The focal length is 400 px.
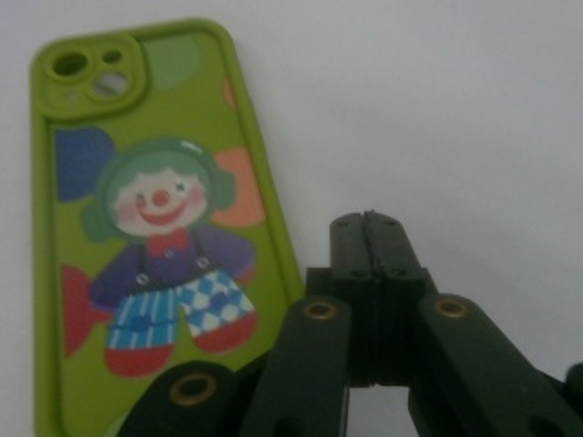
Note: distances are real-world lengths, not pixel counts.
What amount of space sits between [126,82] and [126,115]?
0.049ft

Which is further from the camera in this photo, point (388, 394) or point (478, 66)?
point (478, 66)

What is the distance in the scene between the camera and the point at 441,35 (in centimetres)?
17.3

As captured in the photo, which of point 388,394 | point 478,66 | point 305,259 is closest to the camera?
point 388,394

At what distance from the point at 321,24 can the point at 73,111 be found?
10.8 cm

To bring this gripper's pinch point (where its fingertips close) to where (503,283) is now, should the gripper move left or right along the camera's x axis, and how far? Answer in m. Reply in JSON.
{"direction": "right", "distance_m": 0.052}

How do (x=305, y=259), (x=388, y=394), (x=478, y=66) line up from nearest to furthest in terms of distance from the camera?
(x=388, y=394) → (x=305, y=259) → (x=478, y=66)

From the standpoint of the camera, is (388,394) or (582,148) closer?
(388,394)

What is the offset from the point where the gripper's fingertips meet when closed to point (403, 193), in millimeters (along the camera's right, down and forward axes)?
(22, -18, 31)

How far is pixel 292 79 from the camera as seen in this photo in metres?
0.166

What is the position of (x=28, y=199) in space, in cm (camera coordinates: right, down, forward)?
(-9.3, -0.7, 14.9)

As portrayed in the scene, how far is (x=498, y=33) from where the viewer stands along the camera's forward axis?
173mm

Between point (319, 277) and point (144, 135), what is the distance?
0.091 meters

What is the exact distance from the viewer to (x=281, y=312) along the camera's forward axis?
11.5cm

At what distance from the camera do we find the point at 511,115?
0.154 metres

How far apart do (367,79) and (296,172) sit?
0.054 m

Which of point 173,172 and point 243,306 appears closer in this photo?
point 243,306

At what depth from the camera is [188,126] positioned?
14.4cm

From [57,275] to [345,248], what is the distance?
89mm

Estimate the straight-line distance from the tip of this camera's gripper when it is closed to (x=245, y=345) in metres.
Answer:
0.042

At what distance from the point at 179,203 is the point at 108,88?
57mm

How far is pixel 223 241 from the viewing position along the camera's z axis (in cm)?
12.5

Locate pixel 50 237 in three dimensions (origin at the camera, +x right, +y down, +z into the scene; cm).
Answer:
(-7.4, 0.6, 12.8)

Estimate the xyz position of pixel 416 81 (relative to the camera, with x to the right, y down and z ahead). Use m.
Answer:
(0.053, -0.058, 0.164)

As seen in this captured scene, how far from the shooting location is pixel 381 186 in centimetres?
14.3

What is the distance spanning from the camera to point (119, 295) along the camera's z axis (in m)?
0.119

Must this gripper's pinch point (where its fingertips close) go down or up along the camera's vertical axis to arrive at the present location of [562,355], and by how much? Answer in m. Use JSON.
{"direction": "down", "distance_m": 0.035}
